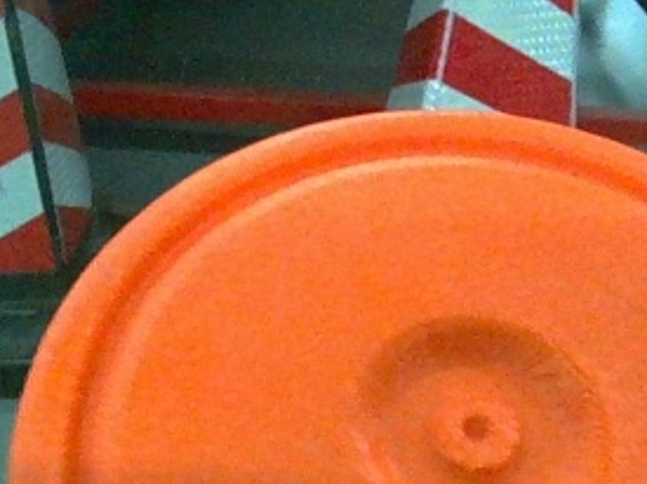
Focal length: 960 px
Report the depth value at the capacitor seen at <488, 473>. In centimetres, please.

The camera is 6.8 centimetres from the capacitor seen at <488, 473>.

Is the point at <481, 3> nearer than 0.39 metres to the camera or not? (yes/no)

no

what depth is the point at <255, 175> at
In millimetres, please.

Approximately 69 millimetres.

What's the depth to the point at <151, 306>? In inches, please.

Estimated at 2.7 inches.

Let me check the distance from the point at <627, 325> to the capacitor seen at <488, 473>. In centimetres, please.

They're about 1.4 centimetres apart.

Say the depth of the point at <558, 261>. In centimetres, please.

It's 6.8 centimetres away.

